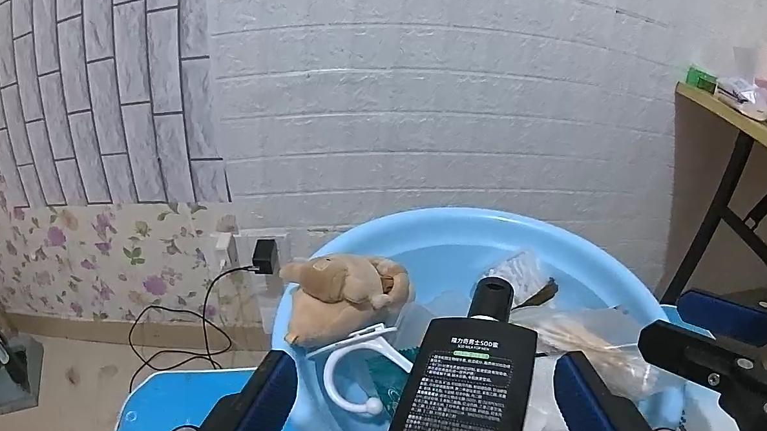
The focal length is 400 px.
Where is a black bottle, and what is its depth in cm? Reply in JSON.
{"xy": [460, 399], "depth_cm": 17.3}
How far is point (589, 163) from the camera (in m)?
0.754
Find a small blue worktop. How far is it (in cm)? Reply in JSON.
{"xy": [174, 399], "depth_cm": 25.6}
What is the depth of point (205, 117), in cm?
59.1
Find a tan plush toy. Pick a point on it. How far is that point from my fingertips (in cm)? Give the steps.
Where the fingertips would meet: at (422, 351), depth ≈ 13.1 cm
Tan plush toy: at (342, 289), depth ≈ 20.7 cm
Forward = object depth − fingertip depth = 20.7 − 13.1 = 7.6 cm
Right of the fingertips ≈ -4.2 cm
Down from the fingertips ≈ -1.3 cm
Straight-line distance = √(forward² + right² + down²) = √(7.6² + (-4.2)² + (-1.3)²) = 8.8 cm
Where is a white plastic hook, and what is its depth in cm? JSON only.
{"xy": [331, 376], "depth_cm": 21.2}
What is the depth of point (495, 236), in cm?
32.7
